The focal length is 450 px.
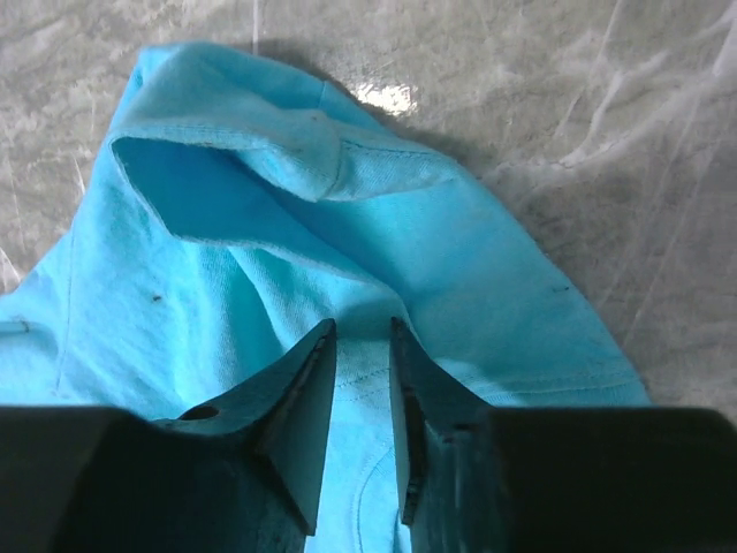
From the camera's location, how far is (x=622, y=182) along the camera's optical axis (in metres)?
0.116

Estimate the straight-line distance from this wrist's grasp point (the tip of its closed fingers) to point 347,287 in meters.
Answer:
0.016

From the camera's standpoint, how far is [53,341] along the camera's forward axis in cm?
19.1

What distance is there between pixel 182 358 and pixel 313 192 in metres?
0.105

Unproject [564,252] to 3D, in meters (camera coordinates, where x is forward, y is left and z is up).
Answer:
(0.126, -0.052, 0.006)

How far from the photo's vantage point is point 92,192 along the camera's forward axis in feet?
0.492

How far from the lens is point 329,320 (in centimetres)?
14.5

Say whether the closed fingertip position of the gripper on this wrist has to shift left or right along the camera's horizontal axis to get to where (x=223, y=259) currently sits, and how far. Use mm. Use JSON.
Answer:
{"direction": "left", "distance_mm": 47}

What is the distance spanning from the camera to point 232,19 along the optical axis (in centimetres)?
13.0

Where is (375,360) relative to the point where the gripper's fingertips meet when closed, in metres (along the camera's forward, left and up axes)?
(0.004, -0.005, -0.010)

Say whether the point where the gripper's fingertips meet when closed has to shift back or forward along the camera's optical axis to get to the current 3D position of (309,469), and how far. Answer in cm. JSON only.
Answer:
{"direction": "back", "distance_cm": 4.7}

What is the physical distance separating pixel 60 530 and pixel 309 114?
103 millimetres

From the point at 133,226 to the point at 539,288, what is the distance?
13.5 centimetres

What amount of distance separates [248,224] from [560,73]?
0.091 meters

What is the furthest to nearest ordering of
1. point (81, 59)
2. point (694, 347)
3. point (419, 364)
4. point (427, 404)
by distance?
point (81, 59) → point (694, 347) → point (419, 364) → point (427, 404)

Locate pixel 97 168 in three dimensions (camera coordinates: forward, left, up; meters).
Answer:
(0.145, 0.091, 0.034)

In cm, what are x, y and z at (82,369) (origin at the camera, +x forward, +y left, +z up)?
(18.8, 12.4, -4.0)

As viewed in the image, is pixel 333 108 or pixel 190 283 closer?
pixel 333 108

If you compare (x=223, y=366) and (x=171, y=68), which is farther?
(x=223, y=366)

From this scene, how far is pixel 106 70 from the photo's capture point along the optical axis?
0.149 metres

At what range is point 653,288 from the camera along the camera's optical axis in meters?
0.123

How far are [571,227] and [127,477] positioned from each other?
0.385 ft

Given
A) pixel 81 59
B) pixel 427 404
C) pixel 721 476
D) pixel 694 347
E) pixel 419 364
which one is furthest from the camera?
pixel 81 59

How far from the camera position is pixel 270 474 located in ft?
0.224

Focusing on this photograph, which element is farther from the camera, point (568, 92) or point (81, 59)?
point (81, 59)

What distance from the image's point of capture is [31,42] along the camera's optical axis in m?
0.153

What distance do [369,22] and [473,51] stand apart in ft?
0.095
